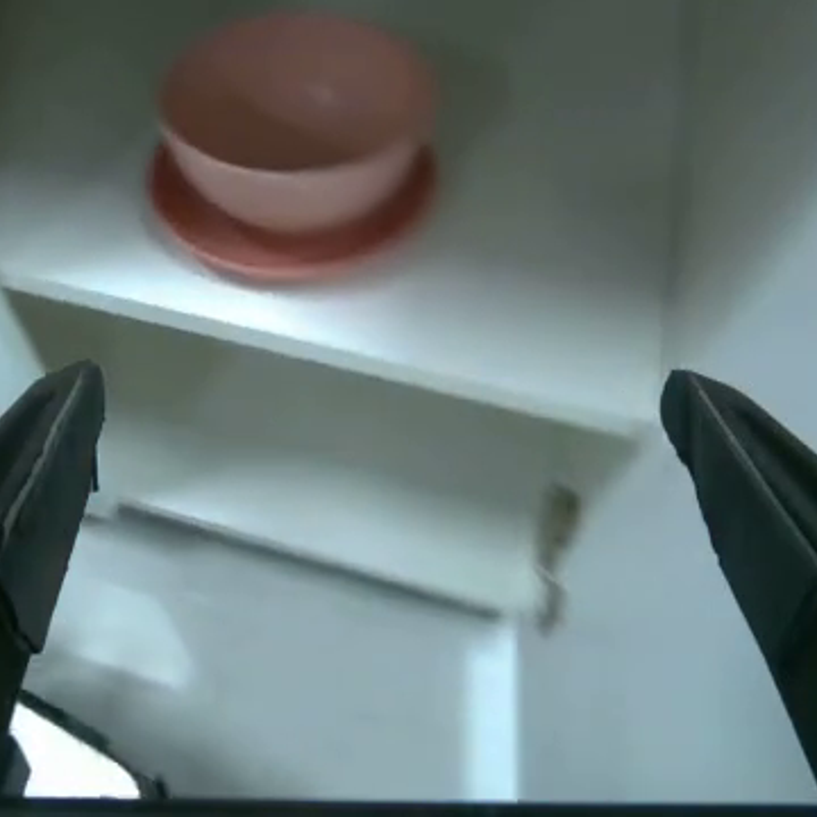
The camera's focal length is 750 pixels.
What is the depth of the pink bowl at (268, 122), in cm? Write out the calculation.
Actual size: about 14.4 cm
Endpoints: (164, 122), (430, 122)
Size in pixels = 430 - 164 = 266 px
Depth = focal length * actual size / size in pixels = 750 * 14.4 / 266 = 40.6 cm
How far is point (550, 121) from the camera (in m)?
0.507
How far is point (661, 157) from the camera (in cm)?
48.6
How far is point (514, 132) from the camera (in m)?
0.499
